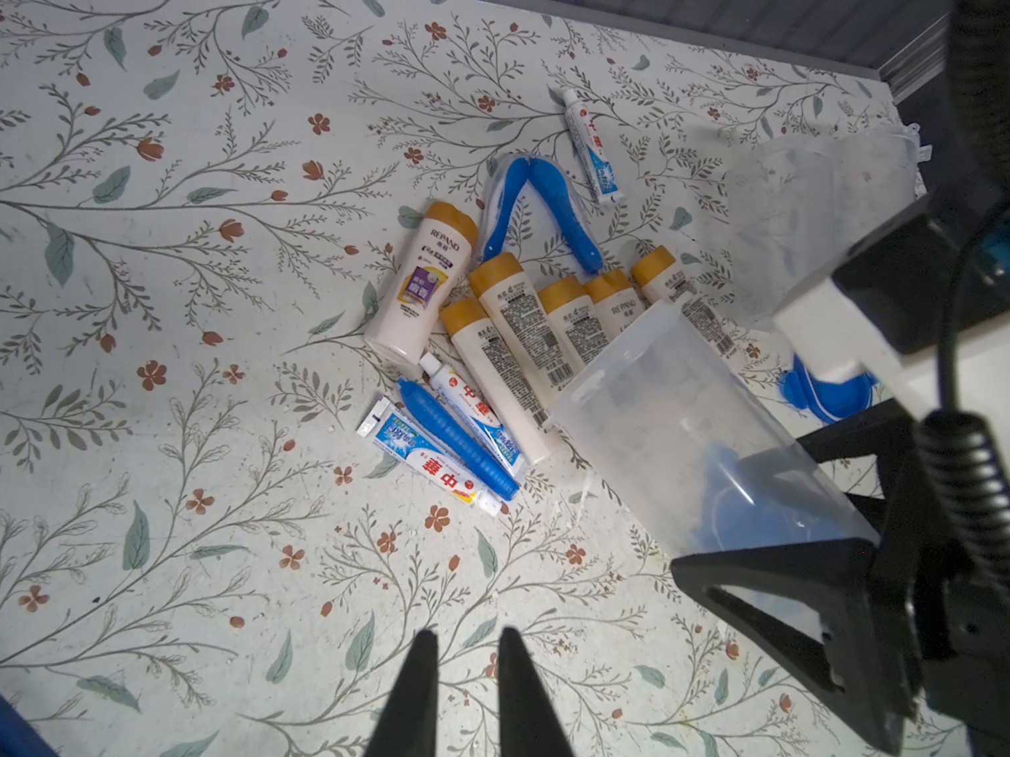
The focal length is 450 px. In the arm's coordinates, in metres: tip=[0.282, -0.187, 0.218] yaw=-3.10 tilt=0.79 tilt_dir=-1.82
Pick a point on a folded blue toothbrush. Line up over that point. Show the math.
Folded blue toothbrush: pixel (458, 442)
Where the gripper would land: (373, 574)
Offset right in the image ~ 0.049 m
Offset up in the image ~ 0.078 m
Image right, in the arm's axes = (cos(yaw), sin(yaw)) = (cos(-3.10), sin(-3.10)) = (-0.999, -0.042)
Image up, in the arm's axes = (-sin(yaw), cos(yaw)) = (0.042, -0.999)
Move = offset right * image right + offset up * image up = 0.049 * (-0.999, -0.042) + 0.078 * (0.042, -0.999) = (-0.046, -0.080) m
Target = tip + move = (0.282, -0.187) + (-0.046, -0.080) = (0.236, -0.267) m
Distance to move = sqrt((-0.046)**2 + (-0.080)**2) = 0.092 m
Lined up already (within 0.02 m)? 0.092 >= 0.02, so no
